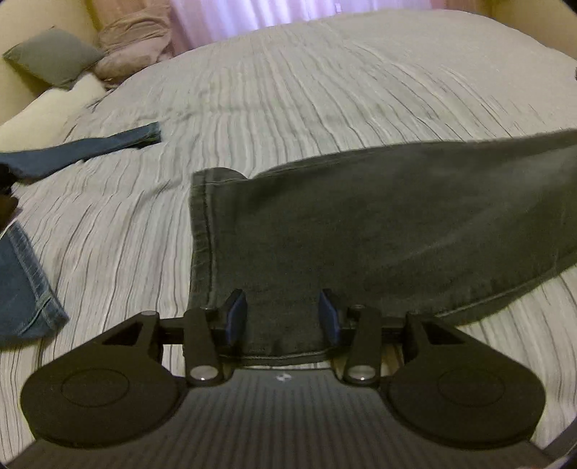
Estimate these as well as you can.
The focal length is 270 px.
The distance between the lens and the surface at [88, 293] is 194 millimetres.
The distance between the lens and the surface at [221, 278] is 162 millimetres.
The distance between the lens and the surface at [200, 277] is 170 millimetres.
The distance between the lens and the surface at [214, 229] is 201 millimetres.
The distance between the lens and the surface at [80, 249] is 225 millimetres.
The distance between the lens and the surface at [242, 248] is 174 millimetres.
